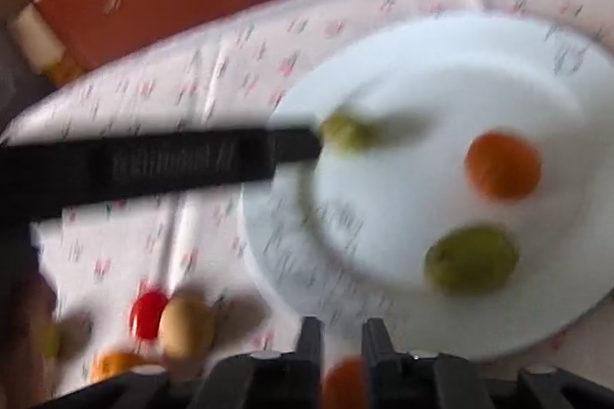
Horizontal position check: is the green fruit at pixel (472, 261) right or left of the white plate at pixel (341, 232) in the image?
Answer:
right
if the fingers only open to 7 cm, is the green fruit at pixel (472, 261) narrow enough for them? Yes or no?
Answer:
yes
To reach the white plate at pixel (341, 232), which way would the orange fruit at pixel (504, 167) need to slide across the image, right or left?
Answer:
left
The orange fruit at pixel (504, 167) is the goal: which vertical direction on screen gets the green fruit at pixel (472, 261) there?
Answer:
up
